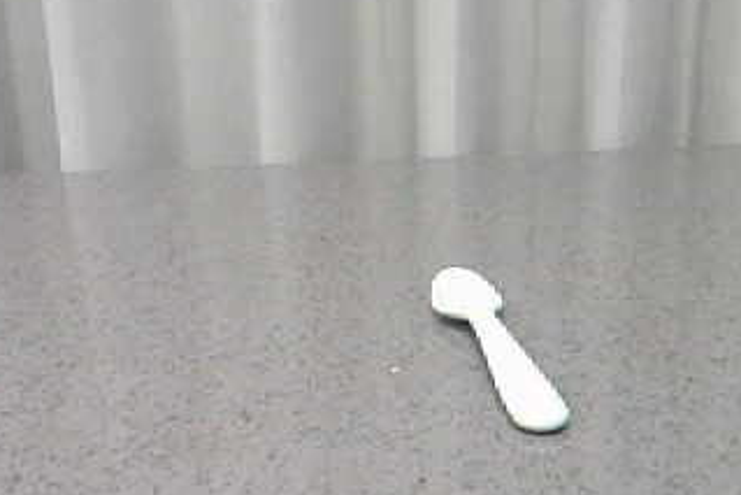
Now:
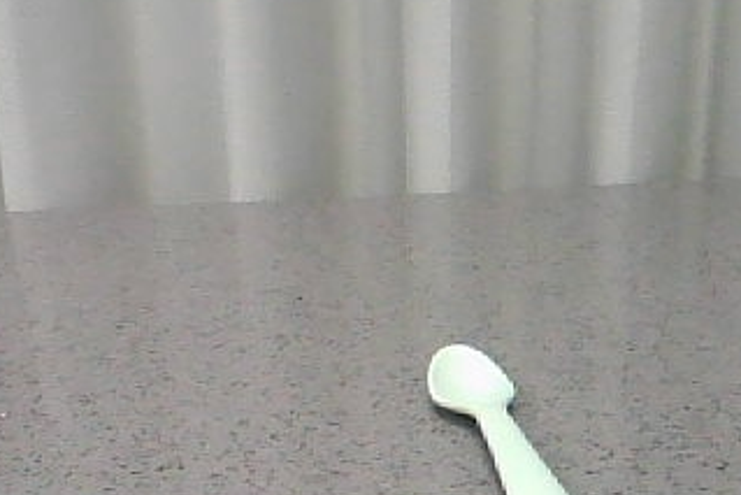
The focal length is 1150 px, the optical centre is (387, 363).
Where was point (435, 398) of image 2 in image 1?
[437, 309]
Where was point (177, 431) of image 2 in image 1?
[223, 333]
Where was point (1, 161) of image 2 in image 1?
[58, 127]
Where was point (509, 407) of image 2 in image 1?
[498, 315]
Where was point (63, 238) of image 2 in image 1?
[115, 193]
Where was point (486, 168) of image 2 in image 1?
[489, 137]
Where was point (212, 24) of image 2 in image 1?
[245, 6]
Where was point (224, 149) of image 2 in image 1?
[254, 118]
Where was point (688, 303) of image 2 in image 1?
[657, 242]
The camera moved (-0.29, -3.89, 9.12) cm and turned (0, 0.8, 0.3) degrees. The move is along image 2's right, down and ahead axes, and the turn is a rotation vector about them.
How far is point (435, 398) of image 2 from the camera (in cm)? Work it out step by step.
Match in image 1: (437, 309)
Lens distortion: small
Corrected for the turn = (437, 309) rotated by (0, -0.8, -0.3) degrees = (421, 309)
Shift in y = 309 - 398 = -89 px
Pixels from centre = 309 - 363 = -54 px
Depth = (focal length * move down - pixels from centre * move ahead) / shift = (1150 * (-3.89) - (-54) * 9.12) / (-89) = (-4473.5 - (-492.48)) / (-89) = -3981.02 / (-89) = 44.7 cm
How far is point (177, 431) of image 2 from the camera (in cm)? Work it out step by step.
Match in image 1: (223, 333)
Lens distortion: small
Corrected for the turn = (223, 333) rotated by (0, -0.8, -0.3) degrees = (206, 334)
Shift in y = 334 - 431 = -97 px
Pixels from centre = 334 - 363 = -29 px
Depth = (focal length * move down - pixels from centre * move ahead) / shift = (1150 * (-3.89) - (-29) * 9.12) / (-97) = (-4473.5 - (-264.48)) / (-97) = -4209.02 / (-97) = 43.4 cm
